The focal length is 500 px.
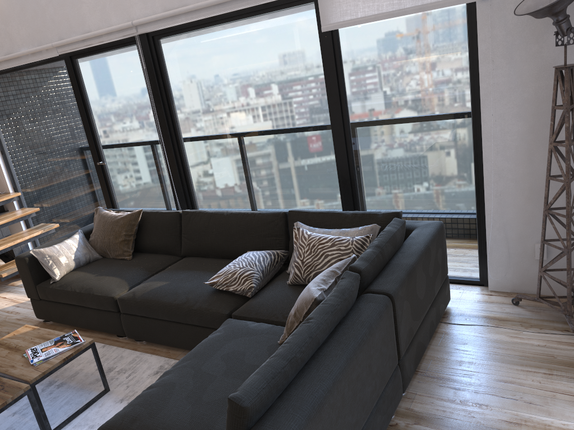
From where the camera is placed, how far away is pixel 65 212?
5.47 m

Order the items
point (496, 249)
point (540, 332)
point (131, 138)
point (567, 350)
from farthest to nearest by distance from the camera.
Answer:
point (131, 138) > point (496, 249) > point (540, 332) > point (567, 350)

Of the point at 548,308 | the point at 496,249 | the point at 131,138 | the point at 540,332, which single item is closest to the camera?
the point at 540,332

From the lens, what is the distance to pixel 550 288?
283cm

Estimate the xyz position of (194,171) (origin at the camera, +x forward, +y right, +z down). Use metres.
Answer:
(4.34, -0.81, -0.45)

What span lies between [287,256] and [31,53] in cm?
336

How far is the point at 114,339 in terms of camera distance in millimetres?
3510

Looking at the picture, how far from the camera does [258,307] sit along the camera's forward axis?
9.22ft

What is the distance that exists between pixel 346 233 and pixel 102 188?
9.89 feet

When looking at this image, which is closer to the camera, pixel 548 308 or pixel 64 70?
pixel 548 308

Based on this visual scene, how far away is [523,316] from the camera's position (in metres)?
2.94

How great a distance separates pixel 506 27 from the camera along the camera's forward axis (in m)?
2.73

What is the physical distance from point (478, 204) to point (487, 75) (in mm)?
808

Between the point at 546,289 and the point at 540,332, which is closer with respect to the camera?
the point at 540,332

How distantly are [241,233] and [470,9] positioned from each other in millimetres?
2001

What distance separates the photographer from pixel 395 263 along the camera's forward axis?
8.36ft

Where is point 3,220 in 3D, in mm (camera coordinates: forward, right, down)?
(5264, -3007, -25)

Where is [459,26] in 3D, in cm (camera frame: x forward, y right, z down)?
(292, 101, -116)

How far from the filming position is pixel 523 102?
9.24 feet

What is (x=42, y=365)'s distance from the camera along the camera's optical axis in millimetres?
2606

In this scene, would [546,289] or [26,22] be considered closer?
[546,289]

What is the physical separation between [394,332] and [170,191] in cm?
289

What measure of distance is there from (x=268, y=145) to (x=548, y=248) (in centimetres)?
208
